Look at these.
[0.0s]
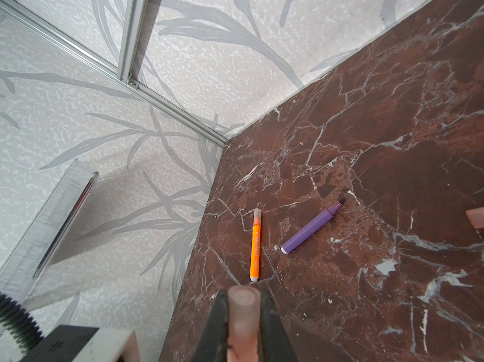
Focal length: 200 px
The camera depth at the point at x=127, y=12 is 44.8 cm.
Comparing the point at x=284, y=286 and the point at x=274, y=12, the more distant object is the point at x=274, y=12.
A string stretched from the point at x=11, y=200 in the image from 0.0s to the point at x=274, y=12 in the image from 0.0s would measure 72.6 cm.
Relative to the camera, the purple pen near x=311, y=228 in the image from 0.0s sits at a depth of 30.7 cm.
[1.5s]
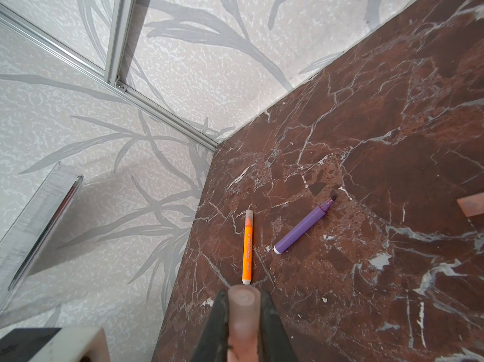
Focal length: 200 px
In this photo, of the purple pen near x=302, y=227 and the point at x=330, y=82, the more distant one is the point at x=330, y=82.
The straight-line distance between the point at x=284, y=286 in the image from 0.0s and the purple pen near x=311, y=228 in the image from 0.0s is 9.6 cm.
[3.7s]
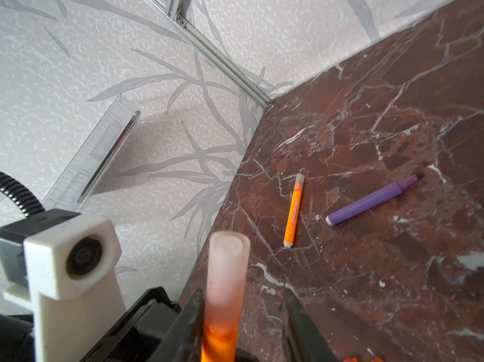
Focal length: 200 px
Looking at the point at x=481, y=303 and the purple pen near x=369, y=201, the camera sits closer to the point at x=481, y=303.
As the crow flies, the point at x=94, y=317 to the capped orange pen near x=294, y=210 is 30.6 cm.
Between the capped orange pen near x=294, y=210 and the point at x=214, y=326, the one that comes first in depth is the point at x=214, y=326.
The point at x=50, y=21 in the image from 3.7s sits 50.2 cm from the camera.
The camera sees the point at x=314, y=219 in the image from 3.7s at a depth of 33.5 cm.
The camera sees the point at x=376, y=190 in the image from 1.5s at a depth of 25.1 cm.
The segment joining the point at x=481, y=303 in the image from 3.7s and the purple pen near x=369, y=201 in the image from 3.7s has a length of 12.4 cm.
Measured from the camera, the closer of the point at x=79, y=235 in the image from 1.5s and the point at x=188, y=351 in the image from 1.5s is the point at x=188, y=351 in the image from 1.5s.
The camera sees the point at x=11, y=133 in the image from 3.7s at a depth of 47.1 cm.
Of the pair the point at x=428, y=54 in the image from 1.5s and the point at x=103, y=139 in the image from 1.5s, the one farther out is the point at x=103, y=139 in the image from 1.5s.
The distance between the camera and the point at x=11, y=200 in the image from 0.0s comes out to 48.9 cm.
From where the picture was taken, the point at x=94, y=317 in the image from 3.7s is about 12.1 cm away.
